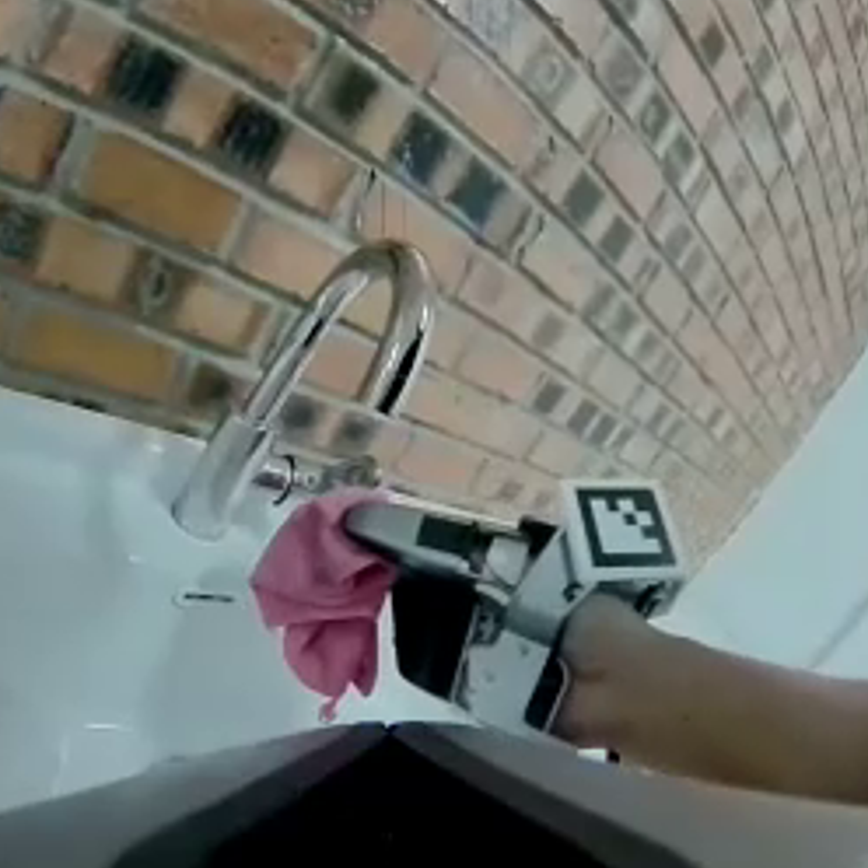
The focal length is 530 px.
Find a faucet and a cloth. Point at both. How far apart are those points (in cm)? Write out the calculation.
Faucet: at (225, 470), depth ≈ 37.9 cm
Cloth: at (320, 586), depth ≈ 30.3 cm
Difference across the image ≈ 10.0 cm
Depth difference = 37.9 − 30.3 = 7.6 cm
Straight-line distance = √(difference across the image² + depth difference²) = √(10.0² + 7.6²) = 12.6 cm
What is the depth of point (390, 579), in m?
0.309
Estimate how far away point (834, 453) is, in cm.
107.6
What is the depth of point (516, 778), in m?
0.075
